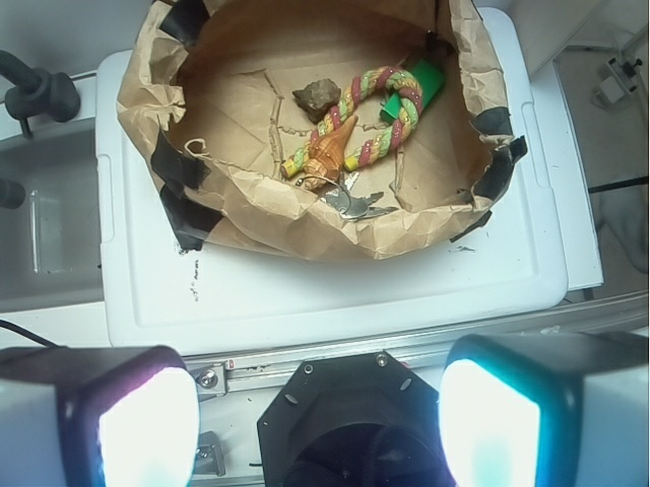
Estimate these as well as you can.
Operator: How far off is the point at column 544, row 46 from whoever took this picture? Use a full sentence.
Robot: The scene depth at the point at column 544, row 46 is 263 mm.
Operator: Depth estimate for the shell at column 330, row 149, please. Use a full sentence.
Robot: The camera is separated from the shell at column 330, row 149 by 278 mm.
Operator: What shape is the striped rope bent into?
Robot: A hook, like a candy cane.
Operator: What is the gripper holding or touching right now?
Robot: Nothing, it looks empty.
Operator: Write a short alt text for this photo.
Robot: A robot gripper's view of a brown paper bag on a white lid, with a few small objects inside.
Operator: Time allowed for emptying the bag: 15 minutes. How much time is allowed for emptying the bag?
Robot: The time allowed for emptying the bag is 15 minutes.
